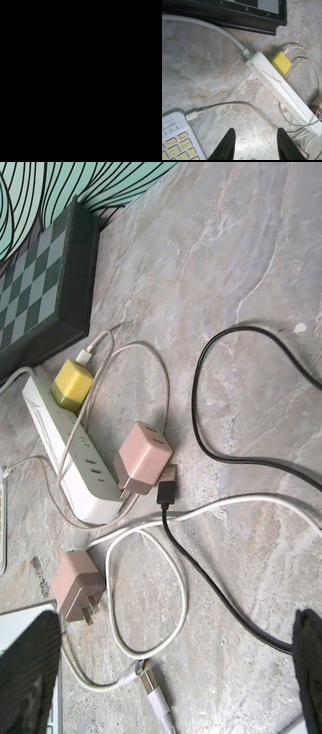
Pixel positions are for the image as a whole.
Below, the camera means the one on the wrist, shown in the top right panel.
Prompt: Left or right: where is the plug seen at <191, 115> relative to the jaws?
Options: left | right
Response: left

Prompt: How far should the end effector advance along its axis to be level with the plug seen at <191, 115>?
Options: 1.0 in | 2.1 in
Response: 2.1 in

